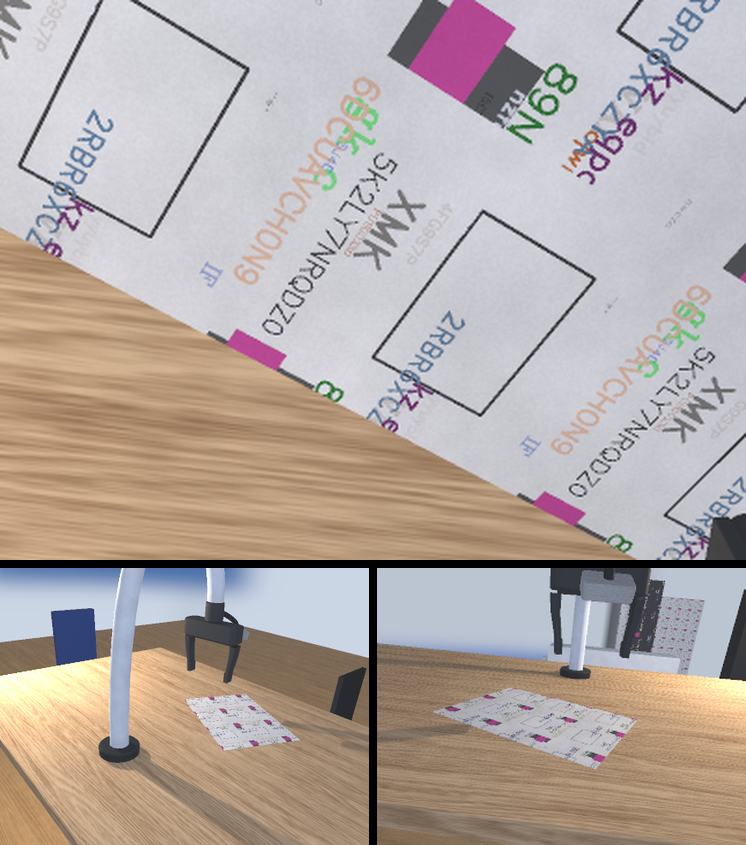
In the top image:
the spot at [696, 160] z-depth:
22 cm
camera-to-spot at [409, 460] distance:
25 cm
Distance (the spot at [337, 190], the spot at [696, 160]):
8 cm
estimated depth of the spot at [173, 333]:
23 cm
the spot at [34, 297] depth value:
23 cm
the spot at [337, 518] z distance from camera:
26 cm
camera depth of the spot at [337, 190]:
22 cm
